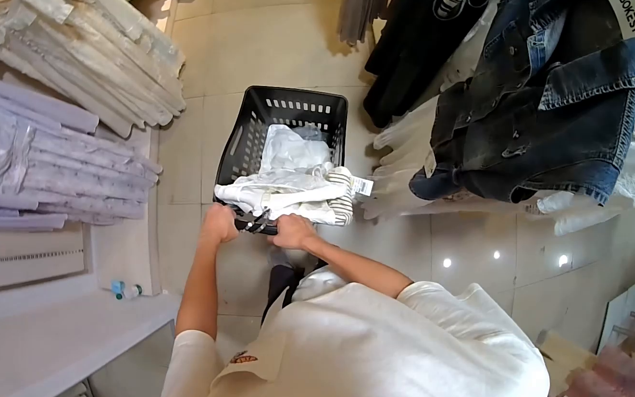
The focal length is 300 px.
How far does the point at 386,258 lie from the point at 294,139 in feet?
2.432

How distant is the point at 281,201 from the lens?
0.725 meters

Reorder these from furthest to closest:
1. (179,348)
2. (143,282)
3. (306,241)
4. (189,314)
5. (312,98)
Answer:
(143,282) → (312,98) → (306,241) → (189,314) → (179,348)

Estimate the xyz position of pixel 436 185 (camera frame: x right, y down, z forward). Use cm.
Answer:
(24.8, -2.4, 58.2)

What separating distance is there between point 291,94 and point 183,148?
29.76 inches

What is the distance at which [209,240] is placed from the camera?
54.9 centimetres

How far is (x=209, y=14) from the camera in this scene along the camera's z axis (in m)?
1.490

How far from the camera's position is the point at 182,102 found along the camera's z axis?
1327 mm

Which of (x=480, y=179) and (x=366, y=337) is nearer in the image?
(x=366, y=337)

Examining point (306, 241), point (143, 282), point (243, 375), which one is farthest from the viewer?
point (143, 282)

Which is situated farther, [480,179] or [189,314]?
[480,179]

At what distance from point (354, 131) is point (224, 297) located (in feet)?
3.554

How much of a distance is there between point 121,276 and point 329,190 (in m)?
1.286

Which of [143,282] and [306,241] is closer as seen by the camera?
[306,241]

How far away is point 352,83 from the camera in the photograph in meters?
1.440

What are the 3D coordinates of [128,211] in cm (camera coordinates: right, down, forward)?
(-91.9, 7.7, 123.6)

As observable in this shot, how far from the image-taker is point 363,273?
472mm

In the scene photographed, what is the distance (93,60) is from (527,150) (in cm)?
118.2

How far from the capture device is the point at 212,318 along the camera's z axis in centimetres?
41.5

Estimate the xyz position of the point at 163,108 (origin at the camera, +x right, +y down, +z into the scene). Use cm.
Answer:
(-71.8, -41.9, 120.5)

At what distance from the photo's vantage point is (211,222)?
604 millimetres

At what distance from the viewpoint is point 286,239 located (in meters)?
0.591

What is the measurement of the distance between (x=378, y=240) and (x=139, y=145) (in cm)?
131.6
